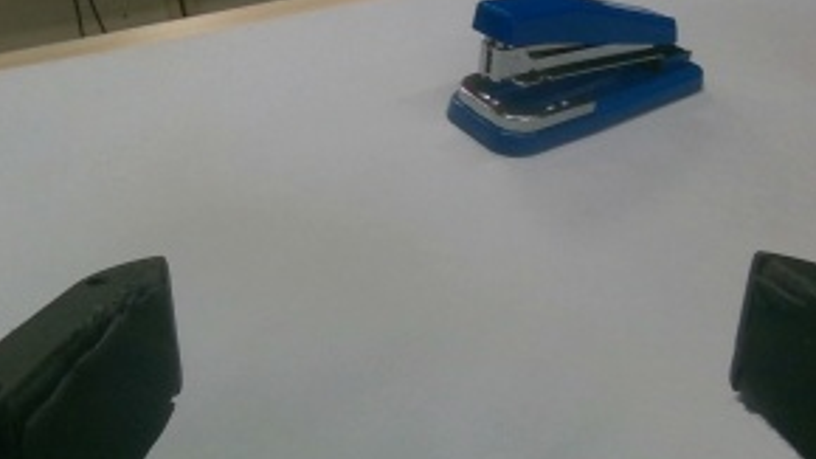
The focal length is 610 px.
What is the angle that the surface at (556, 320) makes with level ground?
0 degrees
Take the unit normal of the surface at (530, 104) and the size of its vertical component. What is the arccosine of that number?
13 degrees
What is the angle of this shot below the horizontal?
38 degrees
